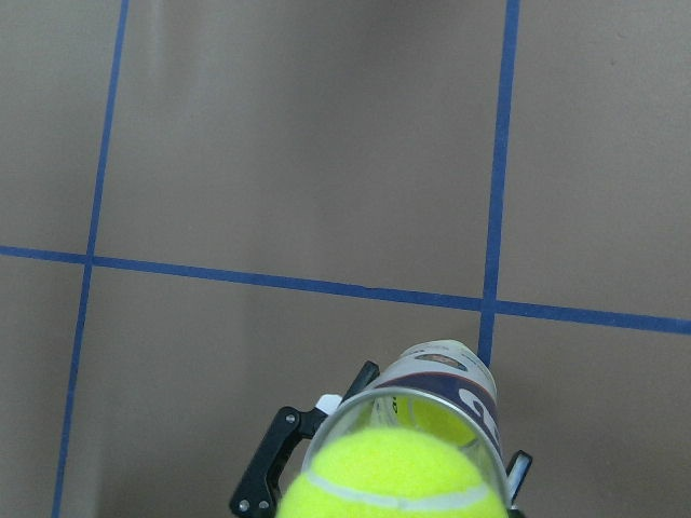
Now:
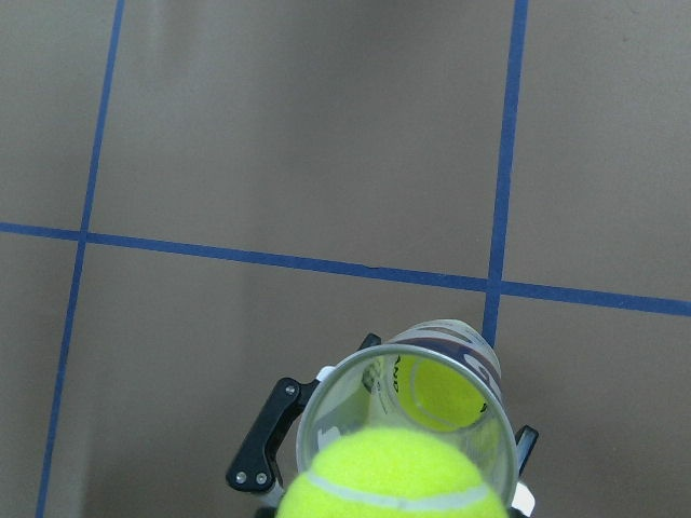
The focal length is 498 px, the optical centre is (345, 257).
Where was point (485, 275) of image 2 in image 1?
[479, 295]
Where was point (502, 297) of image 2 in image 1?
[497, 316]
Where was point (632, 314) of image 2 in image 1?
[624, 332]
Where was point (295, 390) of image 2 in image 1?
[295, 418]
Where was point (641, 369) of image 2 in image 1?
[634, 386]
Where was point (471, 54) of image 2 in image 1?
[462, 78]
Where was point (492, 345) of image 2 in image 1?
[488, 366]
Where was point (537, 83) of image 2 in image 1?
[526, 106]
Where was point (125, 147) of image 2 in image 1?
[128, 172]
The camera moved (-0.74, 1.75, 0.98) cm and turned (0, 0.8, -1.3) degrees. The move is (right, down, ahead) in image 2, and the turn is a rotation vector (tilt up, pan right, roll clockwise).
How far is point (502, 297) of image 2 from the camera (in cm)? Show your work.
Match in image 1: (497, 316)
Lens distortion: small
Without the rotation = (497, 316) rotated by (0, -0.8, 1.3) degrees = (488, 319)
Parallax in y = 319 - 297 = 22 px
Pixels from centre = 319 - 257 = 62 px
Depth = (focal length * move down - pixels from centre * move ahead) / parallax = (498 * 1.75 - 62 * 0.98) / 22 = (871.5 - 60.76) / 22 = 810.74 / 22 = 36.9 cm
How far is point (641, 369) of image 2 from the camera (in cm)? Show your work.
Match in image 1: (634, 386)
Lens distortion: small
Without the rotation = (634, 386) rotated by (0, -0.8, 1.3) degrees = (622, 391)
Parallax in y = 391 - 369 = 22 px
Pixels from centre = 391 - 257 = 134 px
Depth = (focal length * move down - pixels from centre * move ahead) / parallax = (498 * 1.75 - 134 * 0.98) / 22 = (871.5 - 131.32) / 22 = 740.18 / 22 = 33.6 cm
